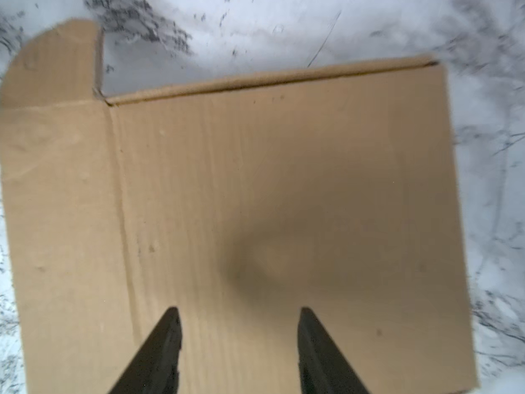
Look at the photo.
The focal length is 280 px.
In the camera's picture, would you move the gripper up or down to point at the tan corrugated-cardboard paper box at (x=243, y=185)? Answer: Up.
